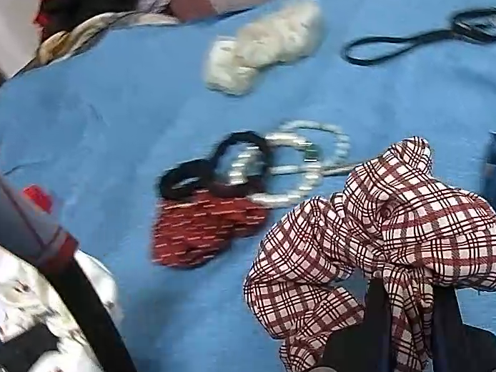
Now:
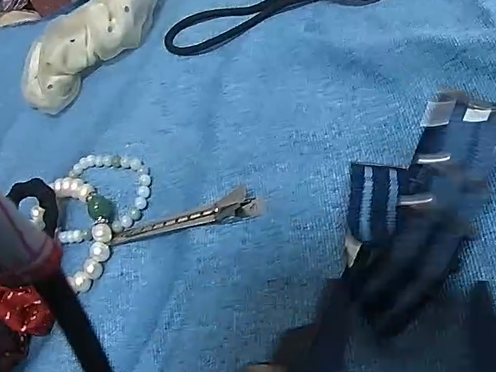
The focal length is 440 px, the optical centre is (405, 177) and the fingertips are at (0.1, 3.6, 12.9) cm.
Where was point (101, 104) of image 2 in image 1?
[286, 91]
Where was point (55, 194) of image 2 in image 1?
[268, 143]
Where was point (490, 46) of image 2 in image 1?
out of view
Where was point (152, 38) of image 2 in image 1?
[323, 50]
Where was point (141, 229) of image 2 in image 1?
[345, 168]
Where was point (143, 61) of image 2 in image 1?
[322, 65]
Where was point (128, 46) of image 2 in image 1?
[305, 53]
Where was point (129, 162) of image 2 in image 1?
[329, 127]
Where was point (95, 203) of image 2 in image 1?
[309, 149]
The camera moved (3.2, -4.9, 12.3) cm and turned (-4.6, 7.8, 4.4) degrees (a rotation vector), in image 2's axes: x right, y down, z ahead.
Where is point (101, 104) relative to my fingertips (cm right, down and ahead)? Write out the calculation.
Same point in image 1: (286, 91)
Lens distortion: too large to triangulate
Estimated depth ≈ 22.8 cm
Right of the camera ≈ -19.4 cm
Down from the camera ≈ -4.6 cm
Offset = (right, down, depth) - fingertips = (-19.4, -4.6, 22.8) - (0.1, 3.6, 12.9) = (-19.5, -8.2, 9.9) cm
Between the fingers? no
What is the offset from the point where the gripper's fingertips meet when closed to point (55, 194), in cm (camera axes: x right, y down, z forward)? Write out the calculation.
Same point in image 1: (268, 143)
Lens distortion: too large to triangulate
Estimated depth ≈ 17.0 cm
Right of the camera ≈ -17.7 cm
Down from the camera ≈ 0.9 cm
Offset = (right, down, depth) - fingertips = (-17.7, 0.9, 17.0) - (0.1, 3.6, 12.9) = (-17.8, -2.7, 4.1) cm
Between the fingers? no
